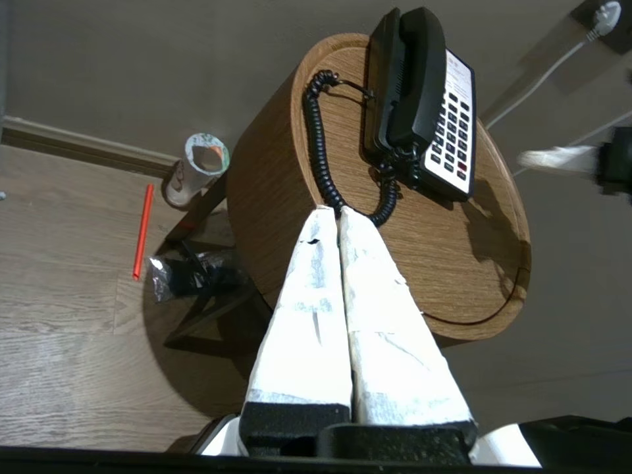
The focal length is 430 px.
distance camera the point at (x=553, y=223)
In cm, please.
104.1 cm
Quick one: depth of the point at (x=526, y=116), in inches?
36.2 in
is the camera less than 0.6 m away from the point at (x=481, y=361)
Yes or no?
no
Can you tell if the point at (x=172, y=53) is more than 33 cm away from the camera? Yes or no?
yes
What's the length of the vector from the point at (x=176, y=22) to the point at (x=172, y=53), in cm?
6.6 cm
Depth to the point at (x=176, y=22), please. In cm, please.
62.2 cm
